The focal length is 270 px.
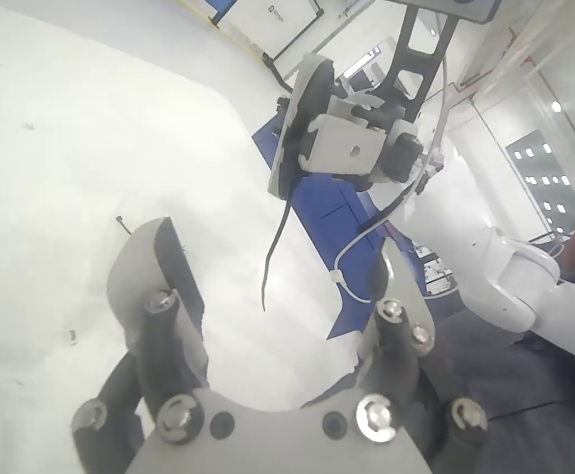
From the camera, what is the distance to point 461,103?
664.4 cm

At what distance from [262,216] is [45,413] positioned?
42.0 cm

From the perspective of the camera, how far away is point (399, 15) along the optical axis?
399.5cm

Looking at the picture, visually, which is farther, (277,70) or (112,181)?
(277,70)

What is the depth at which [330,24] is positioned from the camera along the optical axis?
3853mm

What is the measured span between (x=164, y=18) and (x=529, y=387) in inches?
124.75

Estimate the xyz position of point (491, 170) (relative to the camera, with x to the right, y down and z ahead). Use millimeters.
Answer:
(4936, -1611, 6311)

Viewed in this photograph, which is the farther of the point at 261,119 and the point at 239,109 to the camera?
the point at 261,119

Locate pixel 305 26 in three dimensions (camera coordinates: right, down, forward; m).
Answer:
(0.273, -3.178, 3.955)

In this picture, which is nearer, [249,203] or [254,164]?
[249,203]

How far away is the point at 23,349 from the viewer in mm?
169

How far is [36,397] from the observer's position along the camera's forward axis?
0.163m

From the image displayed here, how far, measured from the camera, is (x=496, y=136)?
623.4 cm

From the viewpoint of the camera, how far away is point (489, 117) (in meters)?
6.280

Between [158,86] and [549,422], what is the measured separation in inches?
34.82

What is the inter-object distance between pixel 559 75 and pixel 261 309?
26.873 feet

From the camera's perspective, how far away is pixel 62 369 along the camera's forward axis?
7.14 inches

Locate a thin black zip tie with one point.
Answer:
(277, 235)
